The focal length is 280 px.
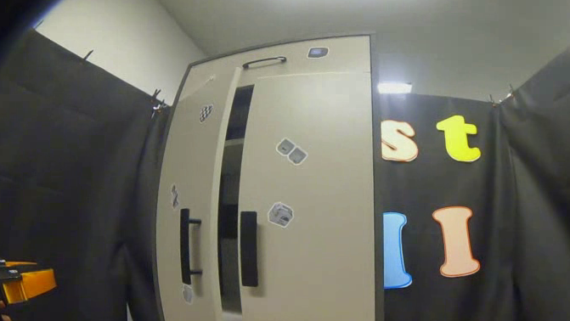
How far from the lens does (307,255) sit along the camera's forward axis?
460 mm

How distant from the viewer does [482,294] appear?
0.700 meters

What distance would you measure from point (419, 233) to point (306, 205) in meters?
0.631

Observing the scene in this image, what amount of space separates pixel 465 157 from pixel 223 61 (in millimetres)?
1052

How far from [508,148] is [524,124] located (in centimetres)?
16.2

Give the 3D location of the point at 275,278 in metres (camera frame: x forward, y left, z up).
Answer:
(0.456, 0.027, -0.241)

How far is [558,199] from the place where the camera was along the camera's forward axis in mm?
557

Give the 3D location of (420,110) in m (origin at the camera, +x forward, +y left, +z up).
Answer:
(1.162, -0.619, 0.297)

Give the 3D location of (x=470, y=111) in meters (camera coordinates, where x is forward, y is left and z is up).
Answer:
(1.106, -0.884, 0.330)

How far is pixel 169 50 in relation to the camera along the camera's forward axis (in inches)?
99.21

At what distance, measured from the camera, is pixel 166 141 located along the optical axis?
704mm

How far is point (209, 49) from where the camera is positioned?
2.818 metres

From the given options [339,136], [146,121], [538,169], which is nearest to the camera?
[339,136]

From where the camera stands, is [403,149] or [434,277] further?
[403,149]

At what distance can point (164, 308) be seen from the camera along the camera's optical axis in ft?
1.751

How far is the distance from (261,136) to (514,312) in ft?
3.694

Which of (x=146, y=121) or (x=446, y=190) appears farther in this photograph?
(x=146, y=121)

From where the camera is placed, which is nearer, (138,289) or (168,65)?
(138,289)

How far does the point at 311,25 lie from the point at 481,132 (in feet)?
6.406

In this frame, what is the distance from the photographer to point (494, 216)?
0.828 m

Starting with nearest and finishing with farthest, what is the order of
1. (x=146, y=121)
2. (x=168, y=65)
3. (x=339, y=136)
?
(x=339, y=136) → (x=146, y=121) → (x=168, y=65)

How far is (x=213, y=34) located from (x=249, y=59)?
226.7 cm

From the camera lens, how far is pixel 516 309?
1.890 feet
